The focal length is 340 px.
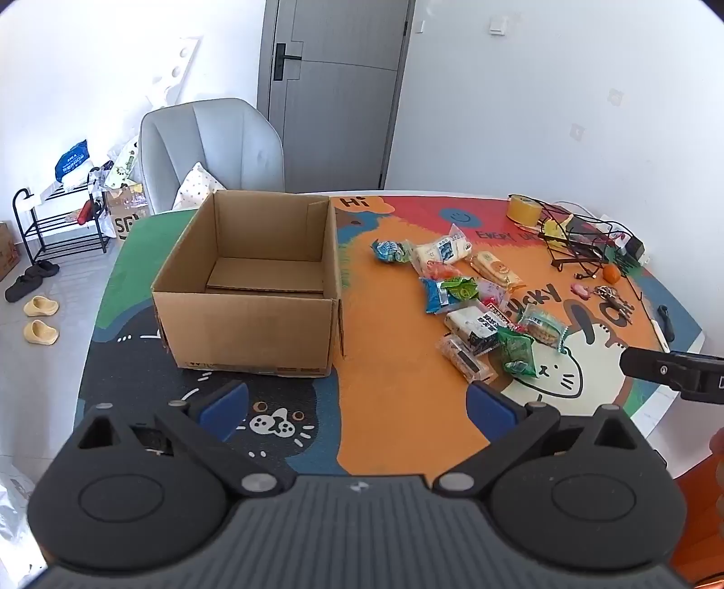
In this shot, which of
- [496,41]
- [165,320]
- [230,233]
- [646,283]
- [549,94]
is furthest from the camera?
[496,41]

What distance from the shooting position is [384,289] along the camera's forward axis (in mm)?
430

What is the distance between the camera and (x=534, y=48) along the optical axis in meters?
0.839

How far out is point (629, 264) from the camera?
26.00 inches

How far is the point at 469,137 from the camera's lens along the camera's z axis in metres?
1.332

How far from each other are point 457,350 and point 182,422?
0.296m

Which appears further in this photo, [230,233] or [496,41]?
[496,41]

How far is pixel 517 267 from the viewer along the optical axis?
1.731 ft

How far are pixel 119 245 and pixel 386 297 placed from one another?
5.722ft

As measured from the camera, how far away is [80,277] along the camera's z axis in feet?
4.537

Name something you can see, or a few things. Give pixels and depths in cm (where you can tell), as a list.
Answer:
- bench [398, 385]: 31.4 cm
- cardboard box [247, 290]

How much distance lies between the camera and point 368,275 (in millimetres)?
448

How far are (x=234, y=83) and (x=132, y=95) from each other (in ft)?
1.947

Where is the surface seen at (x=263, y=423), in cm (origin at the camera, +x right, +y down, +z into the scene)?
(-7.9, 10.1, 26.4)

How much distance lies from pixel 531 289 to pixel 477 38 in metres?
1.330

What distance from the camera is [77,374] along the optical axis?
97.6 centimetres

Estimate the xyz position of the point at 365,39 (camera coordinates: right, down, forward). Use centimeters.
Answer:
(4.7, -153.2, 151.2)

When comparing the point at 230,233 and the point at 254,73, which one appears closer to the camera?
the point at 230,233
